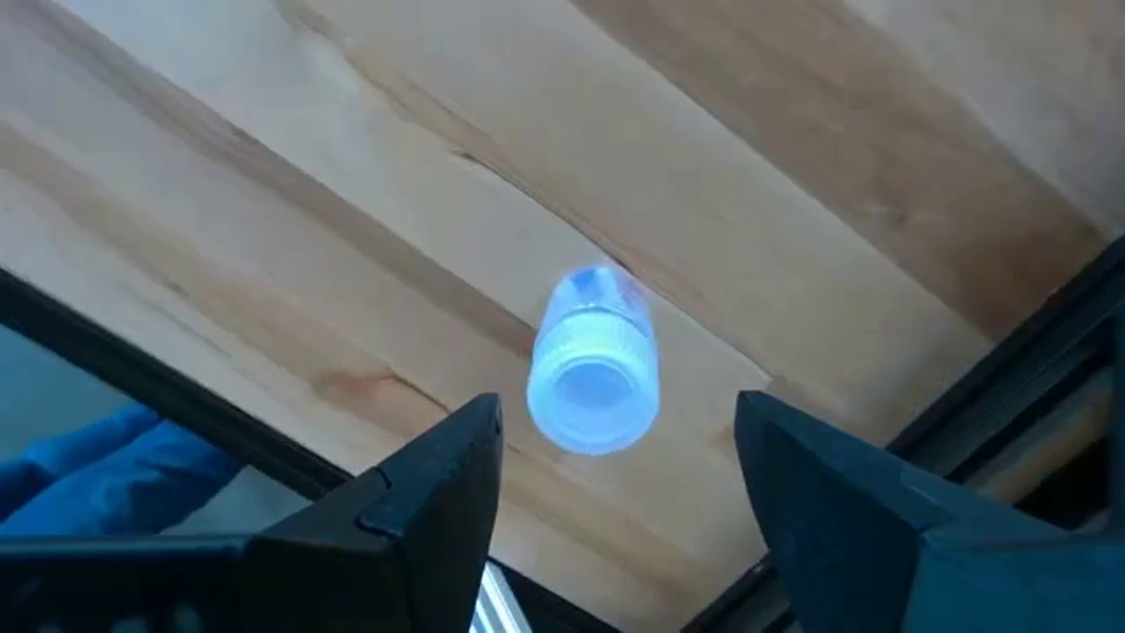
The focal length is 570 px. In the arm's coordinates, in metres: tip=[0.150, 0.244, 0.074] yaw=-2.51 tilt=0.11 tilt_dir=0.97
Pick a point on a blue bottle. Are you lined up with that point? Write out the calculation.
Blue bottle: pixel (595, 359)
Going straight down, the gripper lands at: (629, 349)
Offset right in the picture: about -0.008 m
Offset up in the picture: about -0.002 m
Picture right, in the arm's axes = (cos(yaw), sin(yaw)) = (cos(-2.51), sin(-2.51)) = (-0.807, -0.590)
Picture up, in the arm's axes = (-sin(yaw), cos(yaw)) = (0.590, -0.807)
Move = offset right * picture right + offset up * picture up = -0.008 * (-0.807, -0.590) + (-0.002) * (0.590, -0.807) = (0.005, 0.006) m
New position = tip + move = (0.150, 0.244) + (0.005, 0.006) = (0.155, 0.250) m
Distance to move = sqrt(0.005^2 + 0.006^2) = 0.008 m
Lined up (within 0.02 m)? 0.008 < 0.02, so yes
